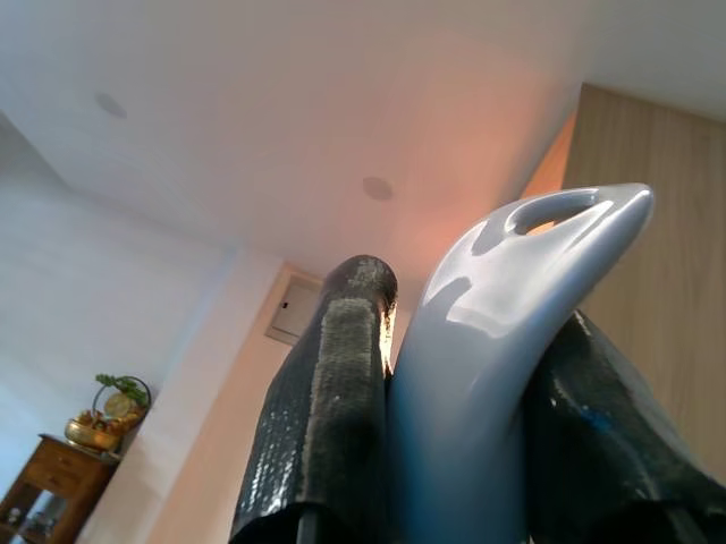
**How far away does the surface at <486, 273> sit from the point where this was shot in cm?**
Close to 6.9 cm.

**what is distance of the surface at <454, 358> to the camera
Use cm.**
Estimated at 6.3 cm.

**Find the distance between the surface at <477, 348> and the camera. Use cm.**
About 6.1 cm.

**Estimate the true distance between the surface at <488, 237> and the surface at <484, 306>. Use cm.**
Best guess: 1.5 cm.

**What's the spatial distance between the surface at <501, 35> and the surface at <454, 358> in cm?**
Close to 94.6 cm.

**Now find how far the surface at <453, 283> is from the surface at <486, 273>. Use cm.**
Roughly 0.6 cm in a straight line.

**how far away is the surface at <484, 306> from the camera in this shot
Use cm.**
Depth: 6.4 cm.

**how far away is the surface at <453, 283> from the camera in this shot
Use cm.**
7.3 cm from the camera.

